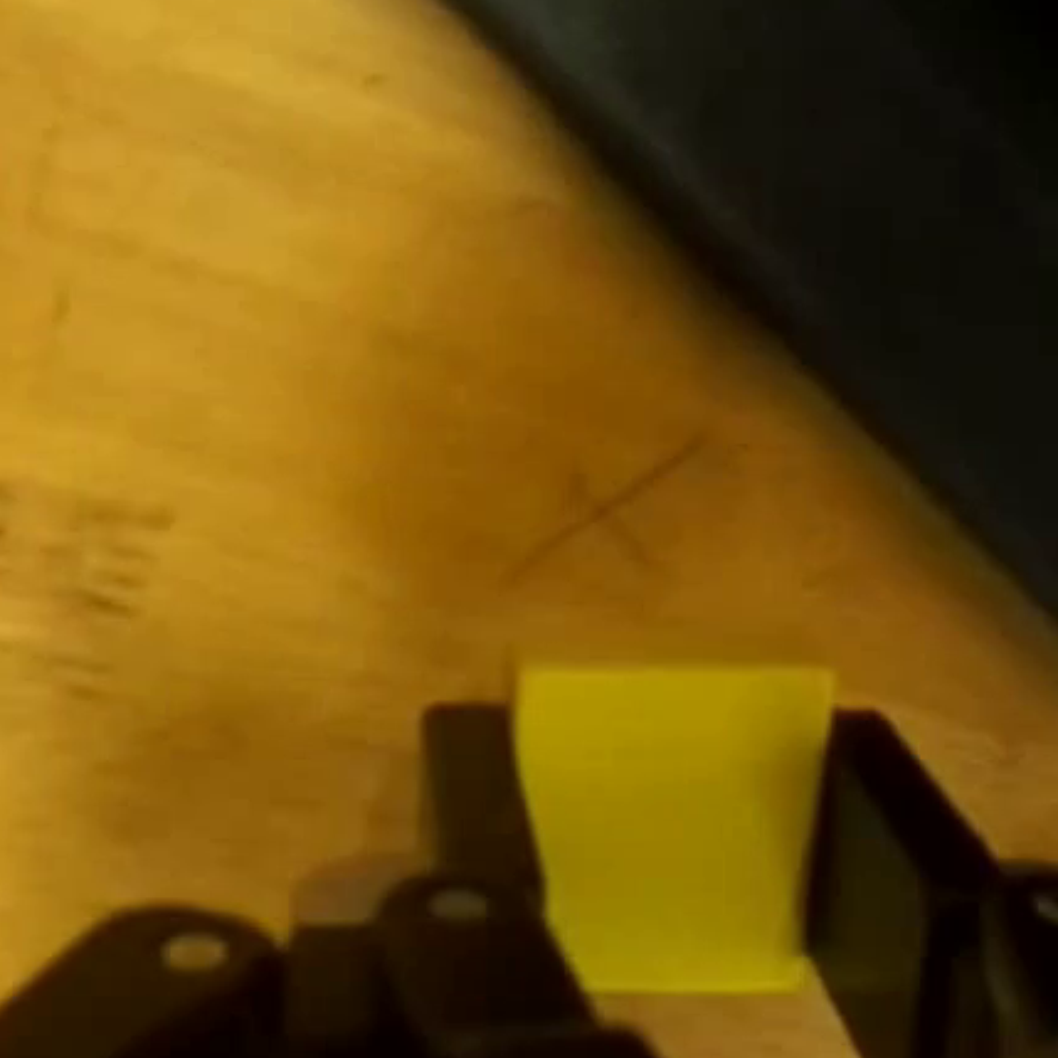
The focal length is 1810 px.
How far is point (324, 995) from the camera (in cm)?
12.5
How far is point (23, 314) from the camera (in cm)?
17.7
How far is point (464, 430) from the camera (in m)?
0.18
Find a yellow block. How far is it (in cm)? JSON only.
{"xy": [662, 750], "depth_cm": 16.2}
